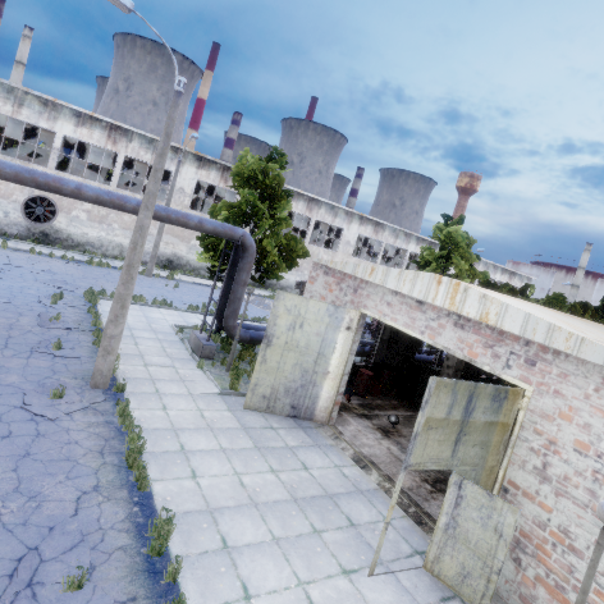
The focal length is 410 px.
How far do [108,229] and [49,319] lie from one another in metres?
17.8

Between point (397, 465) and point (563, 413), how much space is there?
563 centimetres

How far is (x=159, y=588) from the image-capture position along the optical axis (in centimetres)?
667

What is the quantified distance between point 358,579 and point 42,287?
1864 cm

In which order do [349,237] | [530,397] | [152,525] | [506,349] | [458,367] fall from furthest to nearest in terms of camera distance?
1. [349,237]
2. [458,367]
3. [506,349]
4. [530,397]
5. [152,525]

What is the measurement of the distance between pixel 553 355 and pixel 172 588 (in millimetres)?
7908

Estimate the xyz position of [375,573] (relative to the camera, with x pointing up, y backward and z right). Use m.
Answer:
(-5.07, -8.25, 1.40)

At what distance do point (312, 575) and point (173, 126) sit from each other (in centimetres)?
1078

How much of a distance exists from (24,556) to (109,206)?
1013 cm

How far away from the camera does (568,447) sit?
7.91 metres

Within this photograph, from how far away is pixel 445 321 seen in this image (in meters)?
10.5

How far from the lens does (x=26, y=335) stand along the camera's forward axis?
13892 mm

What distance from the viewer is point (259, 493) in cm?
953

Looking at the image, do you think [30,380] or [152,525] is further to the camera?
[30,380]

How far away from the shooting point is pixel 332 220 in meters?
41.0

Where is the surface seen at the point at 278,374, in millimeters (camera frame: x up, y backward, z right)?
(-2196, -13070, -727)

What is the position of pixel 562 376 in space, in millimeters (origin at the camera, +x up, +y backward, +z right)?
(-1430, -8125, 5099)

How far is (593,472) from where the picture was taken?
7.55m

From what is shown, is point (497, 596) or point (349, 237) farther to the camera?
point (349, 237)

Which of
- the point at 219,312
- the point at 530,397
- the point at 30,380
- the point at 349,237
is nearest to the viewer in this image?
the point at 530,397

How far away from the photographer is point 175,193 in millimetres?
32817

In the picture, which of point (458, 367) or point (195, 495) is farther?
point (458, 367)

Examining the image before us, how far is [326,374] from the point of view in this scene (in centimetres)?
1338
